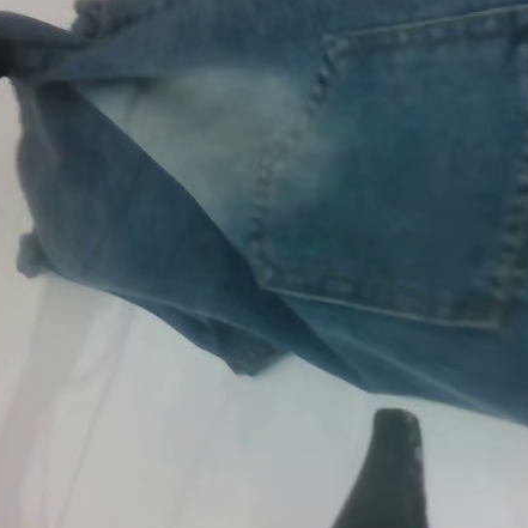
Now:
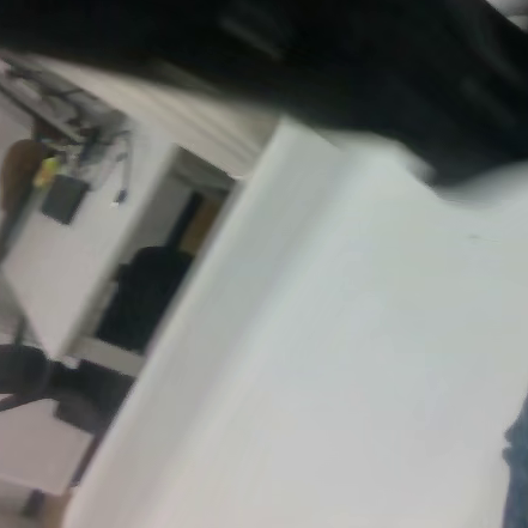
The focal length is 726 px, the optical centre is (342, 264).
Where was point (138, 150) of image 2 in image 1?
out of view
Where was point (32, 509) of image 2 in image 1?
out of view
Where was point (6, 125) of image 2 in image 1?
out of view
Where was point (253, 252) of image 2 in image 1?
out of view
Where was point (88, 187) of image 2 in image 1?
out of view
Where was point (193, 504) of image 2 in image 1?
out of view
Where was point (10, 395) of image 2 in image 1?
out of view
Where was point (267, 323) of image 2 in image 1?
out of view
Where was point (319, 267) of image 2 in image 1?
out of view
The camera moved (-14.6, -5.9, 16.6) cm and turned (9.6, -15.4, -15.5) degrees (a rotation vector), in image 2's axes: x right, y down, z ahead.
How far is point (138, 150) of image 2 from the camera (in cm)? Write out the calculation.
In image 1: out of view, so can't triangulate
Depth ≈ 177.1 cm
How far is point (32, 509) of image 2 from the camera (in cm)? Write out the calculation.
In image 1: out of view, so can't triangulate
Depth ≈ 324.1 cm
